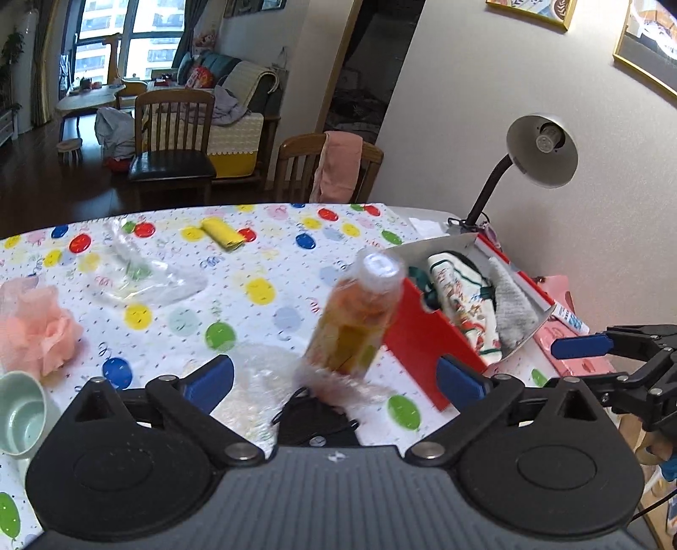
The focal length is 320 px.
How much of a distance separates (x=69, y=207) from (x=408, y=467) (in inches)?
92.18

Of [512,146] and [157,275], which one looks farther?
[512,146]

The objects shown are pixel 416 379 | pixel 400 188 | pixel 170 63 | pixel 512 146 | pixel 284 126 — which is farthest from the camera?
pixel 170 63

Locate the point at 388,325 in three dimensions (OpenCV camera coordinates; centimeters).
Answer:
(4.8, 4.0, 27.8)

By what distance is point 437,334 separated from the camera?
35.3cm

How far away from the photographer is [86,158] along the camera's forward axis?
78.05 inches

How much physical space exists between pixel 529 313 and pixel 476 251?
192 millimetres

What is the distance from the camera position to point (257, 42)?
2004 millimetres

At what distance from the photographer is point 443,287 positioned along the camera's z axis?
1.416 ft

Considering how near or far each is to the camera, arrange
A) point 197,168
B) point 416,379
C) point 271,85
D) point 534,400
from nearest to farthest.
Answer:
point 534,400 < point 416,379 < point 197,168 < point 271,85

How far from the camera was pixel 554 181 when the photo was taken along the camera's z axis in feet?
1.453

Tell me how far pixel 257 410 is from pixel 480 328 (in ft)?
1.096

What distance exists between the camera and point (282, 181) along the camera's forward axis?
40.18 inches

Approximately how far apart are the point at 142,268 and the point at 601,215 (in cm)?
95.1

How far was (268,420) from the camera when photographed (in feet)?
1.003

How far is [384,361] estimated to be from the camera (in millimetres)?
410

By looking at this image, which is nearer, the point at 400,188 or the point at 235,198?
the point at 400,188

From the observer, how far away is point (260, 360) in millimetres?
361

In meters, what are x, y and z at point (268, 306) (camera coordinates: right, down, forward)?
(-0.091, 0.036, 0.430)

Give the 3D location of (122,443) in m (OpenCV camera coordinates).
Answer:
(-0.046, 0.035, 0.050)

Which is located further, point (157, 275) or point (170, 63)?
point (170, 63)

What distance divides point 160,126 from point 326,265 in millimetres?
1471

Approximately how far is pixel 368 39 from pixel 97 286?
13.625 feet
